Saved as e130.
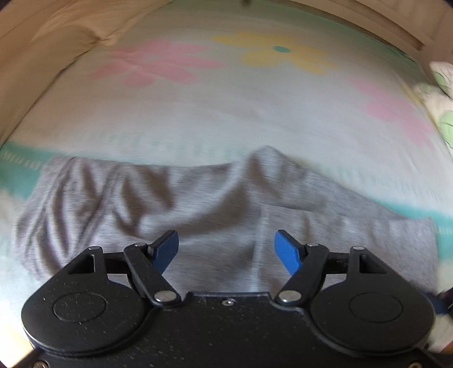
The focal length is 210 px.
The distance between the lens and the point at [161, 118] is 29.5 cm.
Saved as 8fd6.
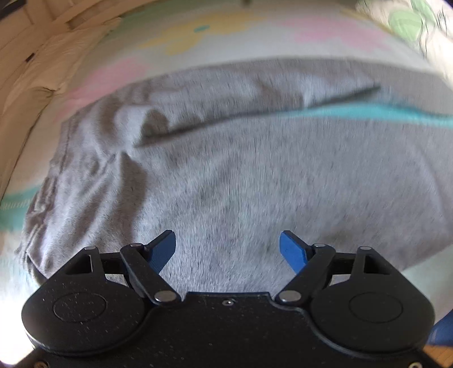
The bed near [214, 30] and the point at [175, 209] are 53.7 cm apart.
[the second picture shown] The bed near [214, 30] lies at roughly 47.9 cm from the camera.
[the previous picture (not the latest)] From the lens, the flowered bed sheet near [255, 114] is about 32.0 cm away.
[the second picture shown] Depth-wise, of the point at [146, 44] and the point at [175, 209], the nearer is the point at [175, 209].
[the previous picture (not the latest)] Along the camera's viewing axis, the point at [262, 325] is 4.9 cm out.
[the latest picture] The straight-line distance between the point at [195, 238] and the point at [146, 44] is 62.9 cm.
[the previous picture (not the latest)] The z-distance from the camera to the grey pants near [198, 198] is 23.9 cm.
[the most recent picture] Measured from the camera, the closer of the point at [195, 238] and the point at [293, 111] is the point at [195, 238].
